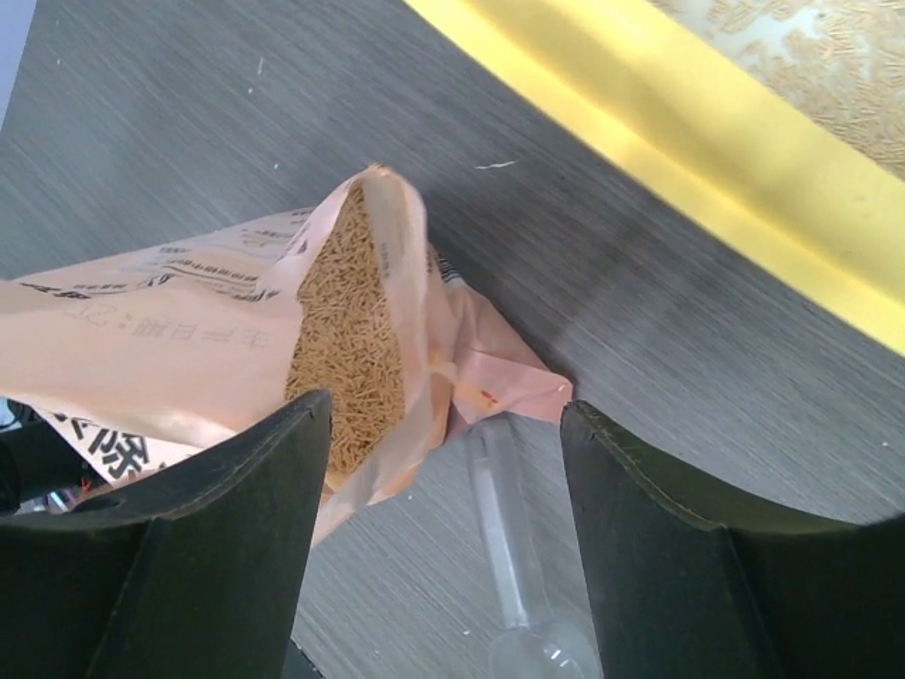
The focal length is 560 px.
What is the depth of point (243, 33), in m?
0.373
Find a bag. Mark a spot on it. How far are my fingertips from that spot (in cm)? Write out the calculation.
Where the fingertips would meet: at (444, 405), depth ≈ 14.9 cm
Bag: at (152, 352), depth ≈ 15.7 cm
Ahead = object depth − fingertip depth = 15.7 − 14.9 = 0.8 cm
Right of the fingertips ≈ -8.3 cm
Down from the fingertips ≈ -1.4 cm
Total distance = √(ahead² + right² + down²) = √(0.8² + (-8.3)² + (-1.4)²) = 8.5 cm
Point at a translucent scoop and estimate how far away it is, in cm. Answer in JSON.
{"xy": [539, 644], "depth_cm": 33.7}
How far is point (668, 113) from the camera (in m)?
0.161
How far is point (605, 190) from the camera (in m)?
0.290
